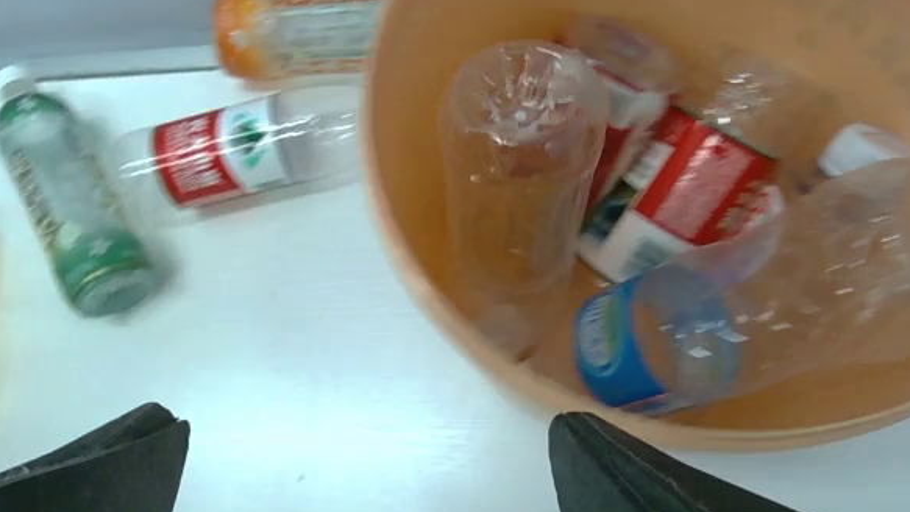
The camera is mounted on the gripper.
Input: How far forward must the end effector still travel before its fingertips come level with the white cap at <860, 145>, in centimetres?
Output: Roughly 15.9 cm
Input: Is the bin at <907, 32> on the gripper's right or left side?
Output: Right
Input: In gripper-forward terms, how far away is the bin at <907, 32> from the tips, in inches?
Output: Roughly 7.4 in
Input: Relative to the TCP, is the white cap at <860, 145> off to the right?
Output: Yes
